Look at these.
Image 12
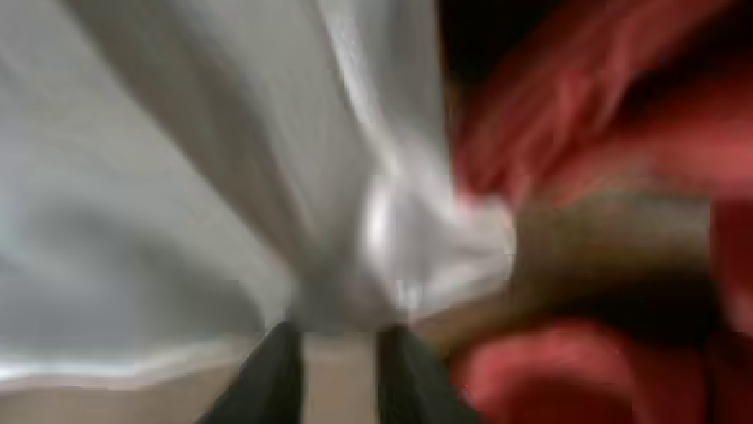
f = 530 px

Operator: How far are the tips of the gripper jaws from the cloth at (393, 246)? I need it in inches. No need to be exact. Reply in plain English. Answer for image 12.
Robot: roughly 1 in
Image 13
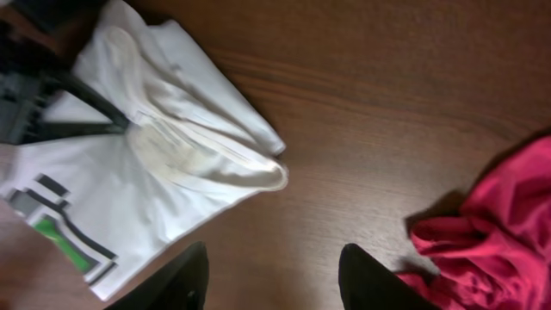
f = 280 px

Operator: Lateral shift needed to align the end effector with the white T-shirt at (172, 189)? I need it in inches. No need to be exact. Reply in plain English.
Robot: 4 in left, approximately.
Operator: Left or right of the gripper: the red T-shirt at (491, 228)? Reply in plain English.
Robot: I'd say right.
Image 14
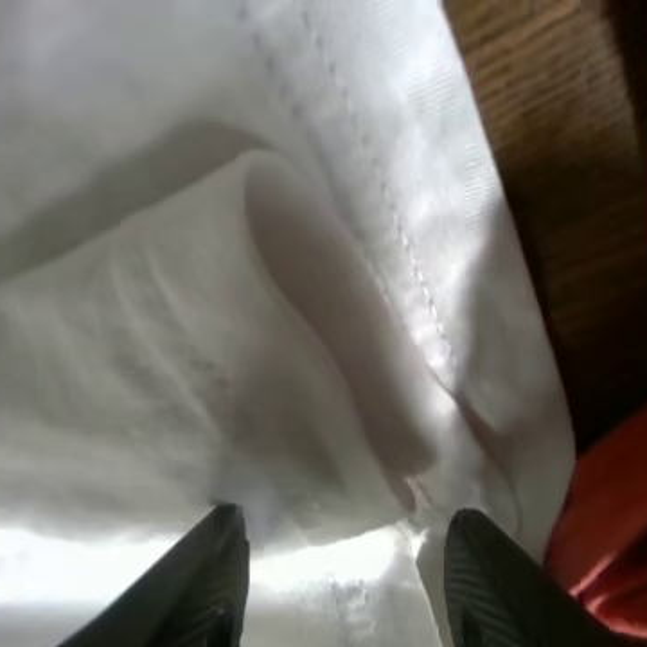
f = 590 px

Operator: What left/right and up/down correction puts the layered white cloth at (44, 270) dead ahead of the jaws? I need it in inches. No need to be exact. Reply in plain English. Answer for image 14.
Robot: 2 in left and 2 in up, then it's aligned.
